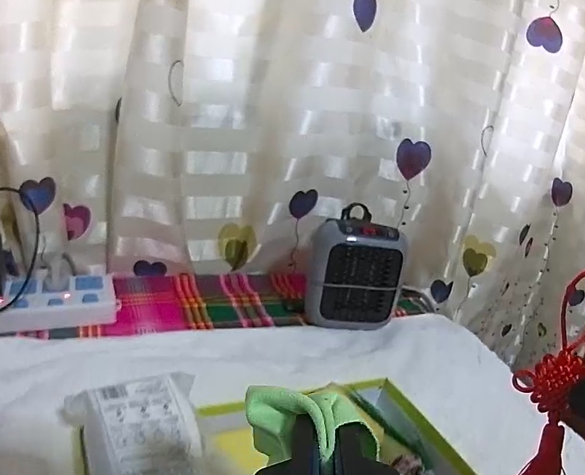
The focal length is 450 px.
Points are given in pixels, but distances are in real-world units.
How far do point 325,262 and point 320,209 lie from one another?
0.413ft

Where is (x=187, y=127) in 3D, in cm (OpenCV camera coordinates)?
(-12.6, -13.5, 52.1)

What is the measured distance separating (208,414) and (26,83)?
37.4cm

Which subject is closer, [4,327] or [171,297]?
[4,327]

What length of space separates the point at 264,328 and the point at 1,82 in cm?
40.8

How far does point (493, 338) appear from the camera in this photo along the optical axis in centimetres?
95.0

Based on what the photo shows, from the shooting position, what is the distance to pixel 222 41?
508 millimetres

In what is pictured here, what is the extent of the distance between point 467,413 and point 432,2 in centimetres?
54.2

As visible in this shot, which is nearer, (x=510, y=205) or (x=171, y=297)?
(x=171, y=297)

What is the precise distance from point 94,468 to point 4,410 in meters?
0.151

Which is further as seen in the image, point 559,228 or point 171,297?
point 559,228

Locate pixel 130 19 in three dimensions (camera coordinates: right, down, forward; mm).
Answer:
(-190, -261, 459)

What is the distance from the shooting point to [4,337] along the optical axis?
381 millimetres

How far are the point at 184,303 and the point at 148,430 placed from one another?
304mm

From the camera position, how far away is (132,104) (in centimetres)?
45.2

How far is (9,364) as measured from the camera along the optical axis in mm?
352

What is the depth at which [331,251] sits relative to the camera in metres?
0.509

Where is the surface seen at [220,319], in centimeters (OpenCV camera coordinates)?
(-8.6, 9.6, 52.1)

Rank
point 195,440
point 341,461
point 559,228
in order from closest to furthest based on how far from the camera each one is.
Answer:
point 341,461, point 195,440, point 559,228

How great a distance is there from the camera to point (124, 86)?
43.8 centimetres

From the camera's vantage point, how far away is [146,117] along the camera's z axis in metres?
0.465

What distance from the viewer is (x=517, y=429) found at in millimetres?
403

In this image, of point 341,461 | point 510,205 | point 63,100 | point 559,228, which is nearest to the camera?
point 341,461
